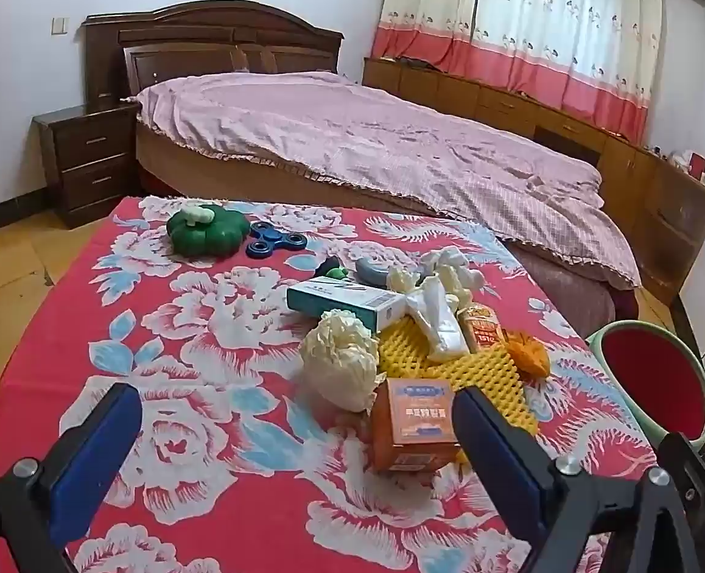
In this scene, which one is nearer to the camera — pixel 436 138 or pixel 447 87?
pixel 436 138

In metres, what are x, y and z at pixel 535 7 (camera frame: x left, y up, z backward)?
(-1.728, 2.392, -2.318)

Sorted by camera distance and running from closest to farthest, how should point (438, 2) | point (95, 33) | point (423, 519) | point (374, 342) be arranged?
point (423, 519) < point (374, 342) < point (95, 33) < point (438, 2)

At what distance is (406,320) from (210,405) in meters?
0.175

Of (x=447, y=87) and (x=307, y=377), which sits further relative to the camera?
(x=447, y=87)

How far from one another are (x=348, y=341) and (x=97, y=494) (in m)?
0.199

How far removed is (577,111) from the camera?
101.24 inches

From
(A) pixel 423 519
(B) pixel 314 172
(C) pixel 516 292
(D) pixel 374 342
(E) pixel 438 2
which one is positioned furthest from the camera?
(E) pixel 438 2

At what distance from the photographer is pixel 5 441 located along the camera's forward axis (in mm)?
154

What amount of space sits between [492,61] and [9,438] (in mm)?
3697

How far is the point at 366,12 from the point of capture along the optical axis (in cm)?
281.0

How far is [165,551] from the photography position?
0.480 feet

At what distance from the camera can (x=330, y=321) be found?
25.4 centimetres

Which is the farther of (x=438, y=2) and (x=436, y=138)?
(x=438, y=2)

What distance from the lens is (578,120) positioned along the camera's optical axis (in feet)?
7.827

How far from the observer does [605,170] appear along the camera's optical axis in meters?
2.351

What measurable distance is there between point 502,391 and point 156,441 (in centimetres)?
24.9

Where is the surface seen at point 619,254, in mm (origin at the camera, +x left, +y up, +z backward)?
(-651, 72, -734)

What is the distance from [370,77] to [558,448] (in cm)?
362.7

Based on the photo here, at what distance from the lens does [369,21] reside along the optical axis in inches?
114.74

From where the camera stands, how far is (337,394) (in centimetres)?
24.2

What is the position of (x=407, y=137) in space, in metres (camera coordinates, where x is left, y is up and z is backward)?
(-0.226, 0.569, -1.363)

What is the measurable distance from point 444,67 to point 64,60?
2969 mm
